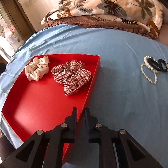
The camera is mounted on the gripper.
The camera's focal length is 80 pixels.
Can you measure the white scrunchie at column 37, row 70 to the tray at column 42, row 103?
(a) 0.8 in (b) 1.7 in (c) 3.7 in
(c) 3.7 in
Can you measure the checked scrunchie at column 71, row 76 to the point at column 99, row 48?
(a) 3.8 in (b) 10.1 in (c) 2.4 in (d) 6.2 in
(d) 6.2 in
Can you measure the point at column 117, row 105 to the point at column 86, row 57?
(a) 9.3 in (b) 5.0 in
(b) 5.0 in
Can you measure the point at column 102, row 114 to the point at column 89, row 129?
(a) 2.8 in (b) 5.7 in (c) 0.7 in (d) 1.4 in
(a) 2.8 in
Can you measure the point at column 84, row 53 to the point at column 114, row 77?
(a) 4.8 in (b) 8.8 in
(a) 4.8 in
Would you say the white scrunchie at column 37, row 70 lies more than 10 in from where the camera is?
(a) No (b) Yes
(a) No
